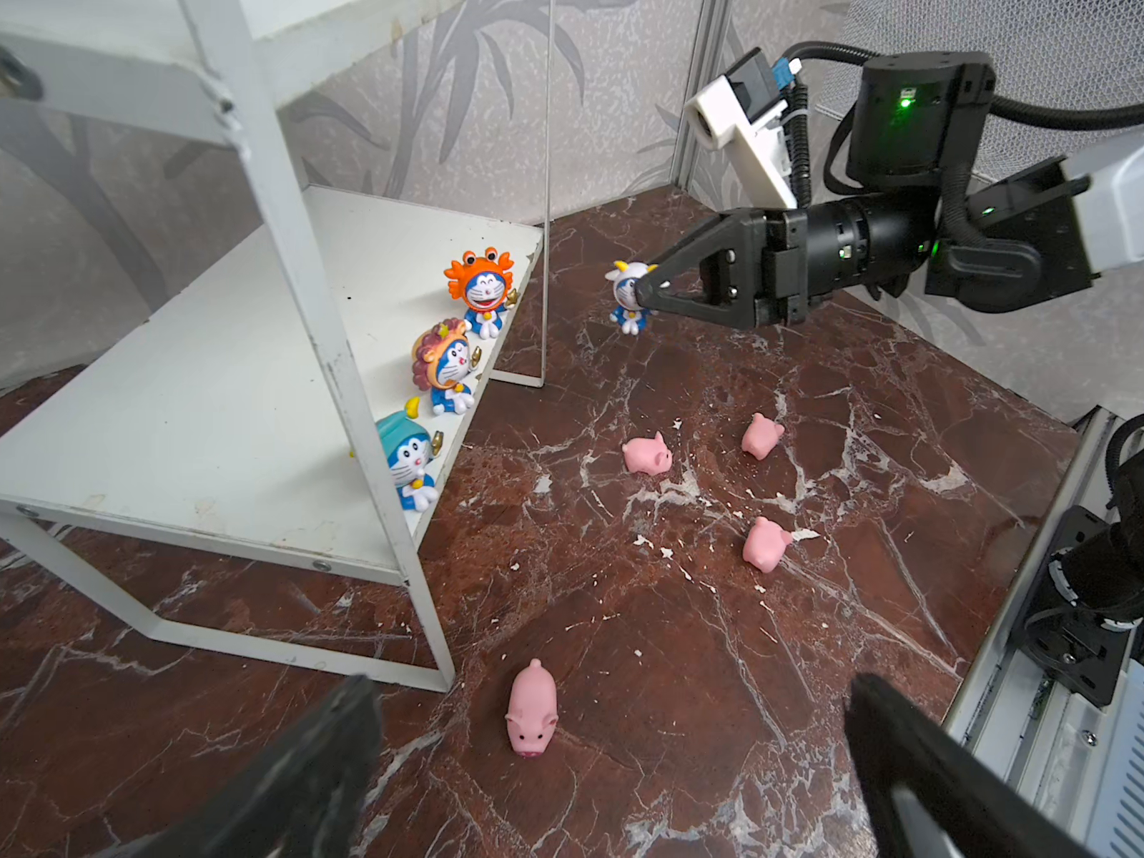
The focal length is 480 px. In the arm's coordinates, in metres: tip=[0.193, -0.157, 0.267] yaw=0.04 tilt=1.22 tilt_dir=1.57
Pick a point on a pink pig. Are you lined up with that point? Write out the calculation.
Pink pig: pixel (533, 713)
Spot straight below the gripper: (556, 842)
Gap right in the image ~ -0.021 m
Gap up in the image ~ 0.058 m
Image right, in the arm's axes = (cos(yaw), sin(yaw)) = (cos(0.04), sin(0.04)) = (0.999, 0.040)
Image up, in the arm's axes = (-sin(yaw), cos(yaw)) = (-0.040, 0.999)
Move = gap right * image right + gap up * image up = -0.021 * (0.999, 0.040) + 0.058 * (-0.040, 0.999) = (-0.023, 0.057) m
Goal = tip + move = (0.193, -0.157) + (-0.023, 0.057) = (0.170, -0.100) m
Distance to move = sqrt((-0.023)**2 + 0.057**2) = 0.061 m
Lined up (within 0.02 m)? 0.061 >= 0.02, so no
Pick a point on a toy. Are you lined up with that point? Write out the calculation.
Toy: pixel (480, 278)
Spot straight below the gripper: (556, 842)
Gap right in the image ~ -0.069 m
Gap up in the image ~ 0.228 m
Image right, in the arm's axes = (cos(yaw), sin(yaw)) = (cos(0.04), sin(0.04)) = (0.999, 0.040)
Image up, in the arm's axes = (-sin(yaw), cos(yaw)) = (-0.040, 0.999)
Move = gap right * image right + gap up * image up = -0.069 * (0.999, 0.040) + 0.228 * (-0.040, 0.999) = (-0.078, 0.225) m
Goal = tip + move = (0.193, -0.157) + (-0.078, 0.225) = (0.115, 0.068) m
Distance to move = sqrt((-0.078)**2 + 0.225**2) = 0.238 m
Lined up (within 0.02 m)? 0.238 >= 0.02, so no
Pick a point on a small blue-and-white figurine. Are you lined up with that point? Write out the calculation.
Small blue-and-white figurine: pixel (633, 317)
Spot straight below the gripper: (556, 842)
Gap right in the image ~ 0.028 m
Gap up in the image ~ 0.255 m
Image right, in the arm's axes = (cos(yaw), sin(yaw)) = (cos(0.04), sin(0.04)) = (0.999, 0.040)
Image up, in the arm's axes = (-sin(yaw), cos(yaw)) = (-0.040, 0.999)
Move = gap right * image right + gap up * image up = 0.028 * (0.999, 0.040) + 0.255 * (-0.040, 0.999) = (0.018, 0.256) m
Goal = tip + move = (0.193, -0.157) + (0.018, 0.256) = (0.211, 0.099) m
Distance to move = sqrt(0.018**2 + 0.256**2) = 0.257 m
Lined up (within 0.02 m)? 0.257 >= 0.02, so no
